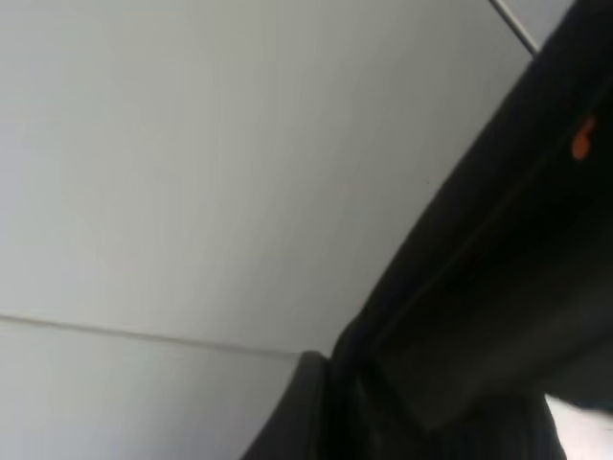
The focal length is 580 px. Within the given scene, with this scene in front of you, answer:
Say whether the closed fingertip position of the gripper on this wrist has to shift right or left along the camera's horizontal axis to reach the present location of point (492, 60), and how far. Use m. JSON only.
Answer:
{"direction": "right", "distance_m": 0.147}

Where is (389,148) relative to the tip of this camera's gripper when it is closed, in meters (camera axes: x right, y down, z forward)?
(0.067, -0.108, 0.407)

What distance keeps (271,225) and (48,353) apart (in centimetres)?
24.9

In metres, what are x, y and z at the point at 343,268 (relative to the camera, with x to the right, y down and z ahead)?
(0.029, 0.032, 0.533)

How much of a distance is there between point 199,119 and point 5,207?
0.608ft

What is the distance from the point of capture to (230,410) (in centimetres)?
57.6

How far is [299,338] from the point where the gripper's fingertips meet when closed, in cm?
42.7

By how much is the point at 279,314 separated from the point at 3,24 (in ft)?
1.112

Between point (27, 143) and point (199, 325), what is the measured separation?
0.232 m

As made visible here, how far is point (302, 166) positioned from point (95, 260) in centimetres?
21.3

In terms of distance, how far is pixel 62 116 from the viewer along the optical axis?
494mm

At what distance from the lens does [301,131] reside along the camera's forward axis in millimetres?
543

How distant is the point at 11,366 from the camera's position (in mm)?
566

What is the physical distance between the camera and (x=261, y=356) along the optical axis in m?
0.567

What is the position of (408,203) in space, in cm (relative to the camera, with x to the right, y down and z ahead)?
(8.4, -2.6, 50.7)

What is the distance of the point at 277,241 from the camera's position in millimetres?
576

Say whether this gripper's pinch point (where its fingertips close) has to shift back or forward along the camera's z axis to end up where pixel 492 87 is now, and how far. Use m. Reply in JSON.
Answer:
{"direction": "forward", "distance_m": 0.358}

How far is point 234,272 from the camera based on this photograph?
580 millimetres

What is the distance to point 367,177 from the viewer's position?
0.538 meters

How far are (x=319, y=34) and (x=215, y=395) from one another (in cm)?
36.3

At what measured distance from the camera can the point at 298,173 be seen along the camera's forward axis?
0.556 meters

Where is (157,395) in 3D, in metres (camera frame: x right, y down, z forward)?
(-0.157, 0.165, 0.596)
